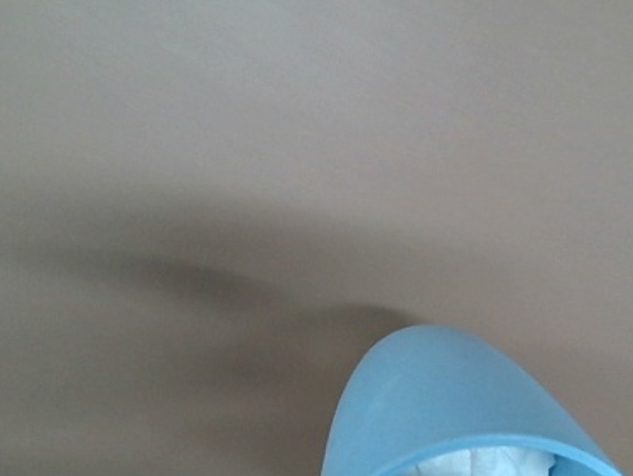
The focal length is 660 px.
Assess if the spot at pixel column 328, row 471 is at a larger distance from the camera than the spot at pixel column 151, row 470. no
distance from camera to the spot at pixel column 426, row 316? 29.8 cm
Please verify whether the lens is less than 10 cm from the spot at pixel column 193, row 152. no
